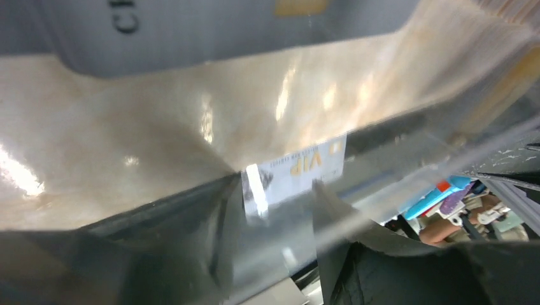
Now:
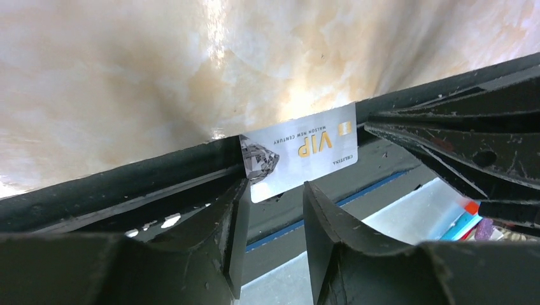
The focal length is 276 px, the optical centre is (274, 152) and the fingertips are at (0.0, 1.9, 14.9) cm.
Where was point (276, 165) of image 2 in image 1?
[270, 183]
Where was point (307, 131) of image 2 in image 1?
[300, 153]
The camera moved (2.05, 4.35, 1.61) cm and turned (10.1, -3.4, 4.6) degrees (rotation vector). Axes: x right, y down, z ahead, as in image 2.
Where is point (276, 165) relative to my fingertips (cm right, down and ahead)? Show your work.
Same point in image 1: (270, 183)
Lens distortion: small
Without the rotation = (270, 183) rotated by (-10.1, 3.4, -4.6) degrees = (291, 233)
Shift in y = 233 - 165 = 68 px
Pixels from centre = 233 - 152 = 81 px
Depth = (focal length * move down - pixels from centre * move ahead) / shift = (276 * 4.35 - 81 * 1.61) / 68 = (1200.6 - 130.41) / 68 = 1070.19 / 68 = 15.7 cm
Right of the camera = (x - centre x) * depth / focal length = (276 - 274) * 15.7 / 276 = 0.1 cm
Down from the camera = (y - centre y) * depth / focal length = (165 - 152) * 15.7 / 276 = 0.7 cm
From the fingertips = (right, down, depth) - fingertips = (0.1, 0.7, 15.7) - (0.0, 1.9, 14.9) = (0.1, -1.2, 0.8) cm
Between the fingers? maybe
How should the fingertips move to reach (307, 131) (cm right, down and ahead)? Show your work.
Same point in image 1: (300, 153)
Lens distortion: small
Without the rotation = (300, 153) rotated by (-10.1, 3.4, -4.6) degrees = (319, 200)
Shift in y = 200 - 131 = 69 px
Pixels from centre = 200 - 152 = 48 px
Depth = (focal length * move down - pixels from centre * move ahead) / shift = (276 * 4.35 - 48 * 1.61) / 69 = (1200.6 - 77.28) / 69 = 1123.32 / 69 = 16.3 cm
Right of the camera = (x - centre x) * depth / focal length = (307 - 274) * 16.3 / 276 = 1.9 cm
Down from the camera = (y - centre y) * depth / focal length = (131 - 152) * 16.3 / 276 = -1.2 cm
From the fingertips = (right, down, depth) - fingertips = (1.9, -1.2, 16.3) - (0.0, 1.9, 14.9) = (1.9, -3.1, 1.4) cm
Between the fingers? no
